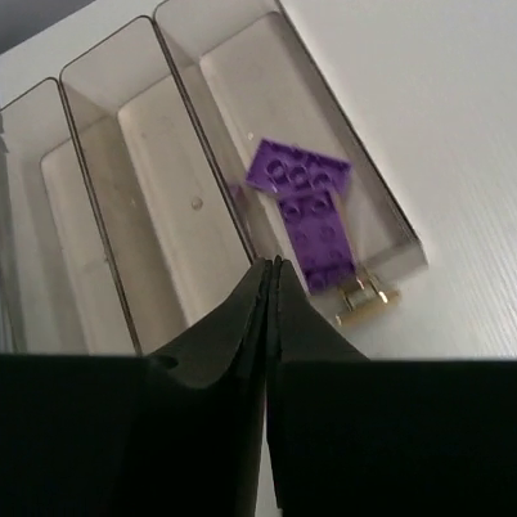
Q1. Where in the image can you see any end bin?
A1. (255, 80)

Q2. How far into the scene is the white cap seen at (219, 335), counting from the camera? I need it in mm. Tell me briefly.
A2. I can't tell, because I don't see any white cap.

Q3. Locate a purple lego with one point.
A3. (301, 208)

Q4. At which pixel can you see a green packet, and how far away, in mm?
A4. I can't find the green packet in this picture.

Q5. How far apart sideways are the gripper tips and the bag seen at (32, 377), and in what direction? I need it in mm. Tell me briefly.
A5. I can't spot any bag.

